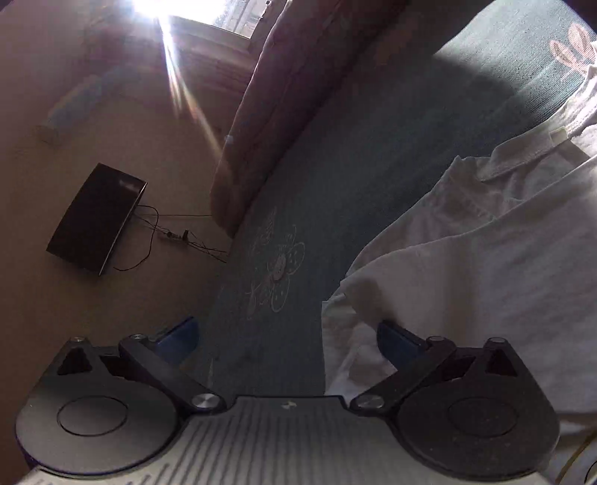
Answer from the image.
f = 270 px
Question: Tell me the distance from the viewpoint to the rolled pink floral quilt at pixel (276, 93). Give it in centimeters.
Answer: 67.6 centimeters

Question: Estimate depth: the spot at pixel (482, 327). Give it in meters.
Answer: 0.121 meters

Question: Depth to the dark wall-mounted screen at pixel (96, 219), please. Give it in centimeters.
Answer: 142.9 centimeters

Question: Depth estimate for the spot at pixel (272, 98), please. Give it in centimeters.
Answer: 69.3 centimeters

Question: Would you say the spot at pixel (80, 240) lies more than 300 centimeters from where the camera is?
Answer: no

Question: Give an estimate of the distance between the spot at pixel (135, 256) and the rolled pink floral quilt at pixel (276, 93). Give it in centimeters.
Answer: 134.9 centimeters

